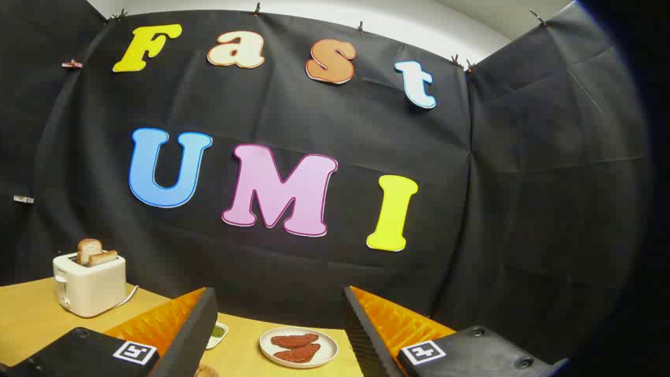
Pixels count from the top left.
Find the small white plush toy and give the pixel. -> I can't see the small white plush toy here.
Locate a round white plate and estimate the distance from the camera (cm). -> (268, 344), 49.4cm
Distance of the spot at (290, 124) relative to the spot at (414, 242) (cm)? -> My estimate is 63.7cm.
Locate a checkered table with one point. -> This image doesn't seem to have a checkered table in it.
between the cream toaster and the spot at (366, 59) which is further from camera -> The farther one is the spot at (366, 59).
